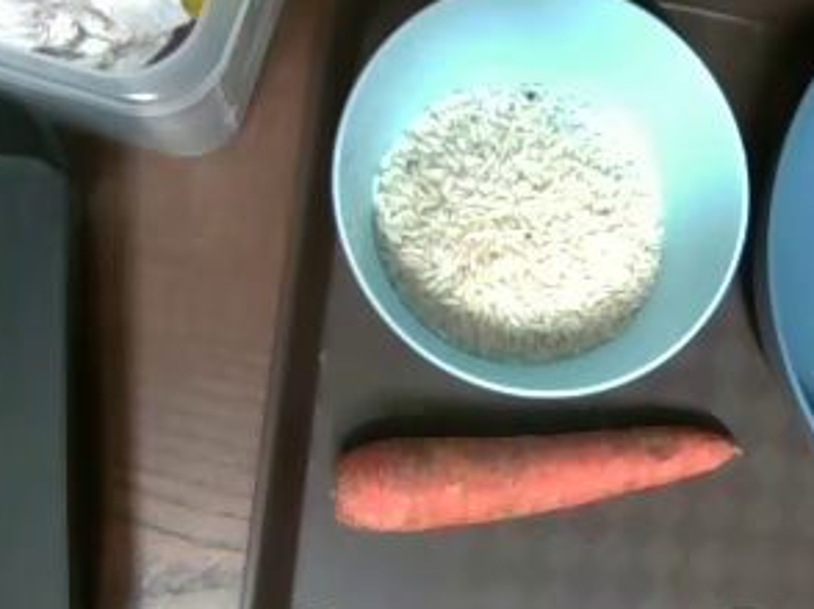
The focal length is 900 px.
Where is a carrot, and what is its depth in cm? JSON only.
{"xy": [416, 485], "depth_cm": 26.5}
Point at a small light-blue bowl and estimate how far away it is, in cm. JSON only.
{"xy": [527, 31], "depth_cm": 27.5}
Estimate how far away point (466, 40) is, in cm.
27.1
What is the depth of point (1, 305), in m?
0.27
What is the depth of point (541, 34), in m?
0.28
